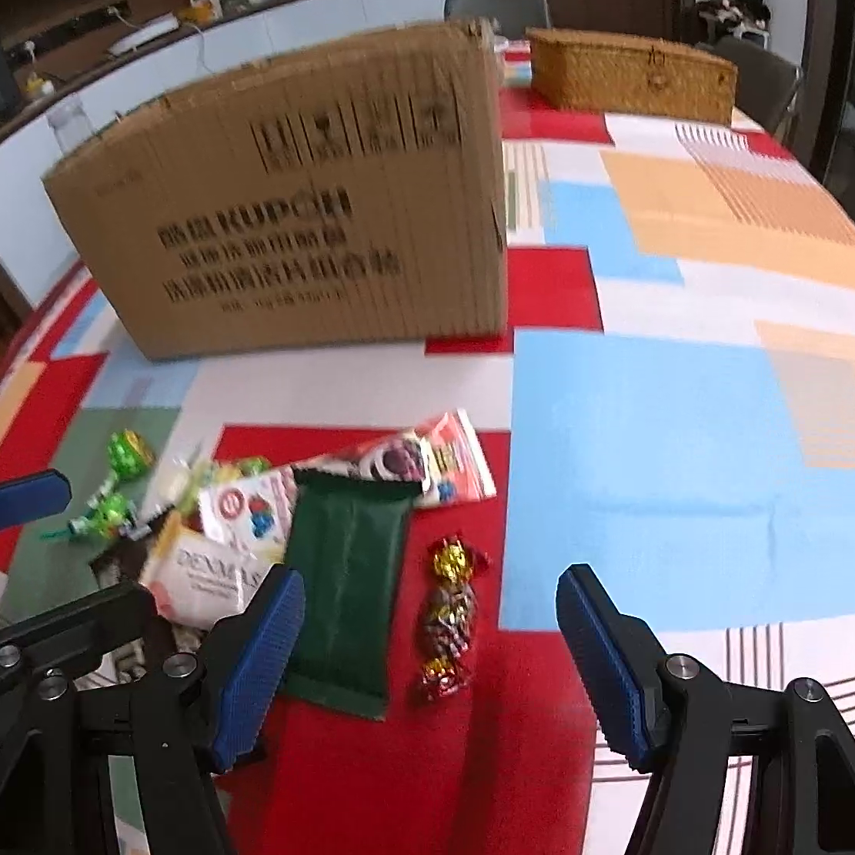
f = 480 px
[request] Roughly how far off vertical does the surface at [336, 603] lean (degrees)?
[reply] 75
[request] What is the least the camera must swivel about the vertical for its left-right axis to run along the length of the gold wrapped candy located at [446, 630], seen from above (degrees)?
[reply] 82
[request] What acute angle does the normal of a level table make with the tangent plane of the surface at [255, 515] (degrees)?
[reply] 76
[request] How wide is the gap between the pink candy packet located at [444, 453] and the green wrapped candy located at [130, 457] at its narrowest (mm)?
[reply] 101
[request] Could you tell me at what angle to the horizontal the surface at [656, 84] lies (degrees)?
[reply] 88
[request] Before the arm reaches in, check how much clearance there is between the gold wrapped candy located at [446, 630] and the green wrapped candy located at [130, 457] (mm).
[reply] 162
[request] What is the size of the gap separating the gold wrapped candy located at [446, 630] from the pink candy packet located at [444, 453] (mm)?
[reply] 20
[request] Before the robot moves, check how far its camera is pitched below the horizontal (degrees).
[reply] 54
